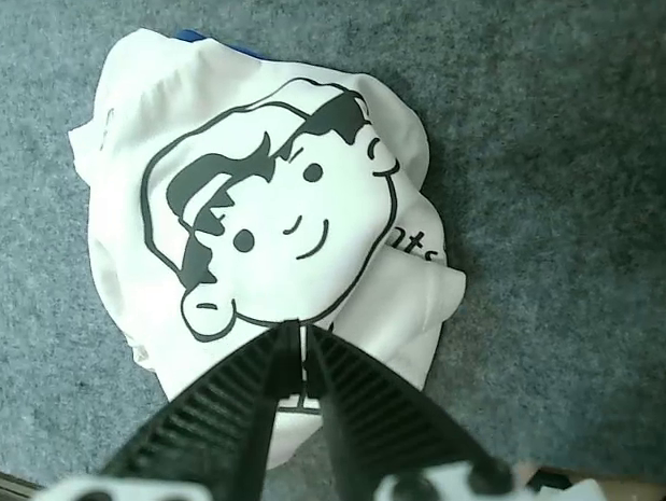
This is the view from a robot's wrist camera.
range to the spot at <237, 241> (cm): 21.5
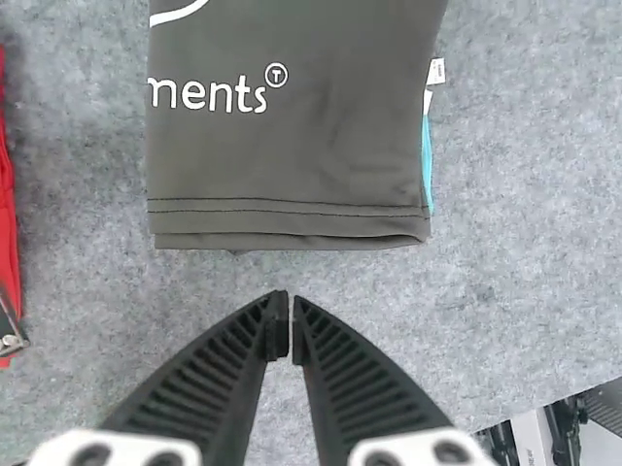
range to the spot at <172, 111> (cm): 21.8
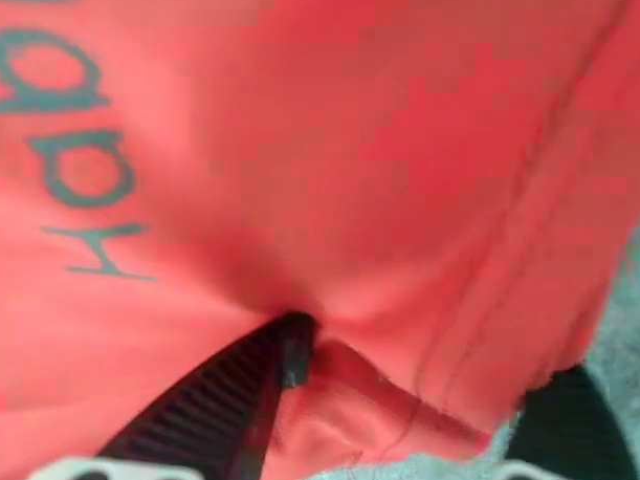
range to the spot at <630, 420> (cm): 15.0
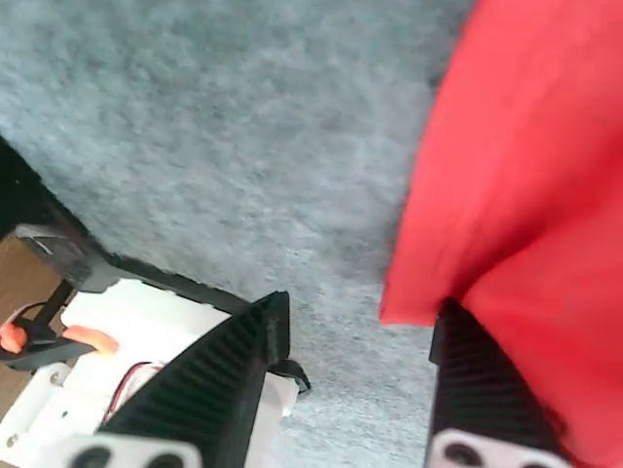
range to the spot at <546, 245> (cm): 10.3
